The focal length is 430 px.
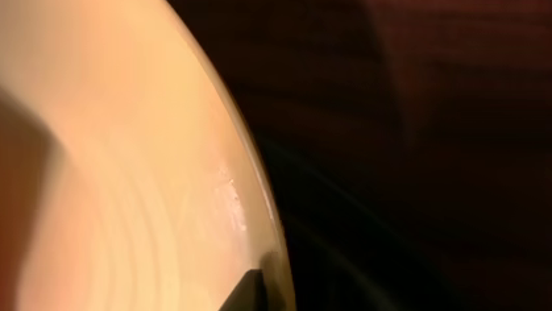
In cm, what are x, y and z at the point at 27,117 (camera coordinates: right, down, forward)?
(-7.4, -1.1, 12.8)

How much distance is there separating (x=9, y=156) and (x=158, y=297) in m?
0.07

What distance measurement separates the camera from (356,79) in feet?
0.36

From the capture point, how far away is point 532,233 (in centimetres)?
9.8

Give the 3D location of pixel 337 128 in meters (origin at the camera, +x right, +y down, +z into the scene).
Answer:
(0.016, -0.007, 0.112)

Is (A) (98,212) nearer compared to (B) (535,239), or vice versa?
(B) (535,239)

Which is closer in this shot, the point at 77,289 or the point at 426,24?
the point at 426,24

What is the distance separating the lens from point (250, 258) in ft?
0.31

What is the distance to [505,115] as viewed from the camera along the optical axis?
0.10 m

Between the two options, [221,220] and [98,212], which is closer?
[221,220]

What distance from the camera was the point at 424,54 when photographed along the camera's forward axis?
0.11 m

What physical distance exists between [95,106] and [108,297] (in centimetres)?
5.4

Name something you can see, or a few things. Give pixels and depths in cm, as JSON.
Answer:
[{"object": "yellow plate", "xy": [136, 179], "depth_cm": 11.4}]

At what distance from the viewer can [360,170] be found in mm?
110

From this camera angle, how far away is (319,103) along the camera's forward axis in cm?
11.4

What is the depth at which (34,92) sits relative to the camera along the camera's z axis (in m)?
0.12

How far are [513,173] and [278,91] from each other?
0.06 meters

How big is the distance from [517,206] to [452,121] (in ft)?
0.08
